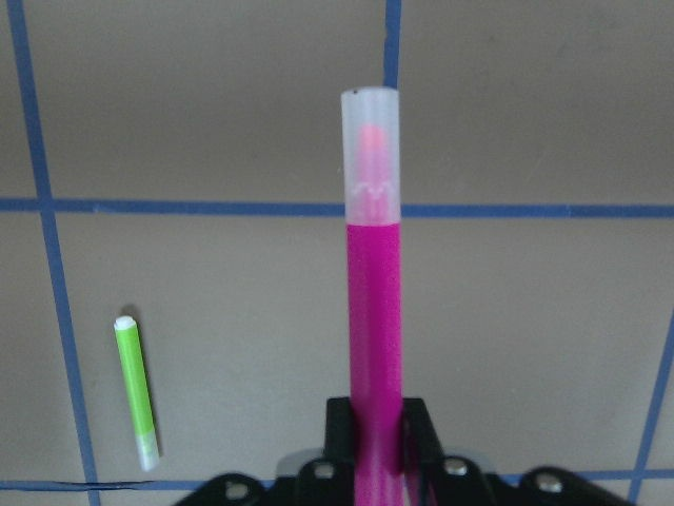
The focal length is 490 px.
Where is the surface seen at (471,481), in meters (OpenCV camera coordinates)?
(0.029, 0.050, 0.108)

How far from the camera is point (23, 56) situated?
12.45 inches

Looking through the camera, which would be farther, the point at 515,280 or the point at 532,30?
the point at 515,280

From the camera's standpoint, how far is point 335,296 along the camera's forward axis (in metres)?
0.371

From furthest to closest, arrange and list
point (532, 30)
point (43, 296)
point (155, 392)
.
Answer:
point (155, 392) > point (43, 296) > point (532, 30)

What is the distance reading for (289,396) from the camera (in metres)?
0.395

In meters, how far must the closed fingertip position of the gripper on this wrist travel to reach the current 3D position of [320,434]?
0.265

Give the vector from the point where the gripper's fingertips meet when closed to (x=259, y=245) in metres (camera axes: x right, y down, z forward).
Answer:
(-0.070, -0.063, 0.198)

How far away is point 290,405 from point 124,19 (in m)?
0.302

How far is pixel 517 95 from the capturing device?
1.094 ft

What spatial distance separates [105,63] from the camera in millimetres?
319

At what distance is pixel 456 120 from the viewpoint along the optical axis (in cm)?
33.7

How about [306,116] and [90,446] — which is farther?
[90,446]

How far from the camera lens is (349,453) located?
4.86 inches

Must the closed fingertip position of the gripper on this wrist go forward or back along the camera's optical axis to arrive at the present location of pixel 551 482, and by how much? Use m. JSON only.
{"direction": "back", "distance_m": 0.057}

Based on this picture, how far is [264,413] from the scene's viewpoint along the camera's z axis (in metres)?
0.399

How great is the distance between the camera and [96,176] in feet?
1.115

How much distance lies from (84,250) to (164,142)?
10.0cm

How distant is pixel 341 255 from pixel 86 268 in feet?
0.614

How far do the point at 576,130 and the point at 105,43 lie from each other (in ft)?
1.055

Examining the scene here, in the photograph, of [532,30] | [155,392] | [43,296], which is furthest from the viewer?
[155,392]

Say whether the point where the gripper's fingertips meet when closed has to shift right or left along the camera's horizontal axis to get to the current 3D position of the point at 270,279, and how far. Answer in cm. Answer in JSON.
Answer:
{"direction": "left", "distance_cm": 6.3}

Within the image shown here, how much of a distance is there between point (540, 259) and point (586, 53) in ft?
0.478

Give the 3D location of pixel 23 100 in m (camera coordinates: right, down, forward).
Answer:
(-0.210, -0.101, 0.324)

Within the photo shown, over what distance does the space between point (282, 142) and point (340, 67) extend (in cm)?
6.3

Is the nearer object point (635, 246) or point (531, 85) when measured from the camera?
point (531, 85)

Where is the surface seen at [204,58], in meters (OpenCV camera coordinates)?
(-0.088, -0.127, 0.320)
